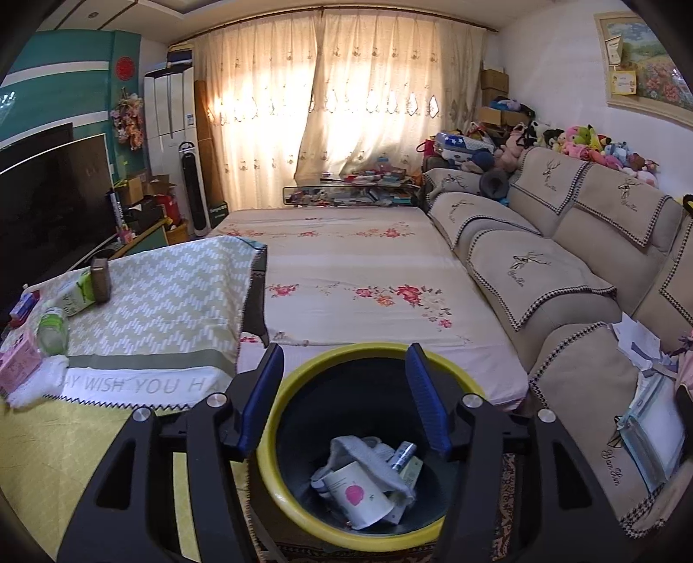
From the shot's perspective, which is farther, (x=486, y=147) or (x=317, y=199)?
(x=317, y=199)

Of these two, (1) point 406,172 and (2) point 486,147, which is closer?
(2) point 486,147

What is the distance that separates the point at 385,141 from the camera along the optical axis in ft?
7.930

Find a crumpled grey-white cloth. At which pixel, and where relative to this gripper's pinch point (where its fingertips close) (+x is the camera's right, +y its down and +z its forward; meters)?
[359,451], offset (0.020, 0.188, 0.179)

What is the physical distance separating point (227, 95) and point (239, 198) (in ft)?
3.870

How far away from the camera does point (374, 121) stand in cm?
229.9

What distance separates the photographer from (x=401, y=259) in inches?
59.24

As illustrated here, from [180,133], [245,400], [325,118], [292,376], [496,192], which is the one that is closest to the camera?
[245,400]

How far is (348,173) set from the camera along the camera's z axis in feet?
8.399

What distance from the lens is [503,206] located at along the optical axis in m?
1.537

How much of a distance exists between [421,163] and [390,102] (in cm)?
71.6

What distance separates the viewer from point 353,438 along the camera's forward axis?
0.330 meters

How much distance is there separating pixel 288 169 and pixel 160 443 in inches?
111.97

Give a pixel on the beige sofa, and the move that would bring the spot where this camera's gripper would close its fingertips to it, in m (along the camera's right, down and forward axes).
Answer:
[541, 277], offset (0.719, -0.060, 0.650)

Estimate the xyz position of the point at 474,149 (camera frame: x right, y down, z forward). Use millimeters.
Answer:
(1063, -1101, 1789)

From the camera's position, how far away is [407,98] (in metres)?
2.120

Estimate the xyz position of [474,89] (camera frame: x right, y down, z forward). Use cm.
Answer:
(133.6, -198.0, 193.3)

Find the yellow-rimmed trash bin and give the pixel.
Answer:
(299, 489)

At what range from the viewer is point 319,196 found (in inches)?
96.64

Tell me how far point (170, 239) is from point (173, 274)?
2.057 meters

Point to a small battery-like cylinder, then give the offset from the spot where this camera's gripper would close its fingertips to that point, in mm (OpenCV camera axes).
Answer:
[402, 453], offset (86, 215, 203)
